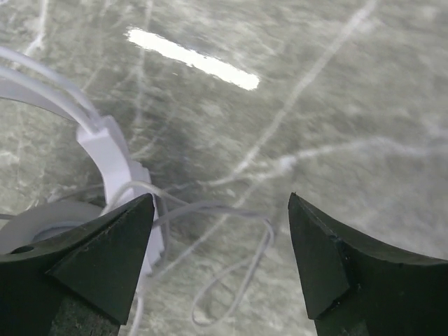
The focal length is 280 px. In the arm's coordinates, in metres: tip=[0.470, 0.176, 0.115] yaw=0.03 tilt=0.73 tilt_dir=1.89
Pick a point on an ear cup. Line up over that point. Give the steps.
Ear cup: at (43, 222)
Spot straight below the gripper: (251, 167)
Offset right in the image ≈ -0.180 m
Offset up in the image ≈ -0.049 m
Image right, in the arm's axes = (cos(yaw), sin(yaw)) = (cos(0.03), sin(0.03)) = (1.000, 0.030)
Image up, in the arm's axes = (-sin(yaw), cos(yaw)) = (-0.030, 1.000)
Move = offset right × image right + offset up × image up = -0.180 × (1.000, 0.030) + (-0.049) × (-0.030, 1.000) = (-0.179, -0.054) m
Target = tip + move = (0.470, 0.176) + (-0.179, -0.054) = (0.291, 0.122) m
Length of the move = √((-0.179)² + (-0.054)²) = 0.187 m
Lined up to begin with (within 0.02 m)? 0.187 ≥ 0.02, so no
